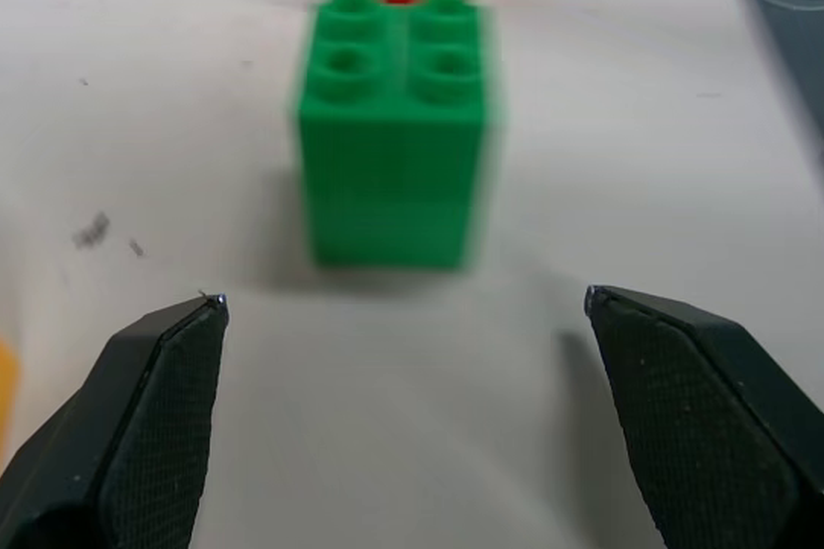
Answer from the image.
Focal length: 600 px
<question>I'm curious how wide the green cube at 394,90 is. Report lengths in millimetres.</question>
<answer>approx. 28 mm</answer>
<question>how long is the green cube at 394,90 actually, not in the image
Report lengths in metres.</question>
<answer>approx. 0.046 m</answer>
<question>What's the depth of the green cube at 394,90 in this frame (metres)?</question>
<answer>approx. 0.091 m</answer>
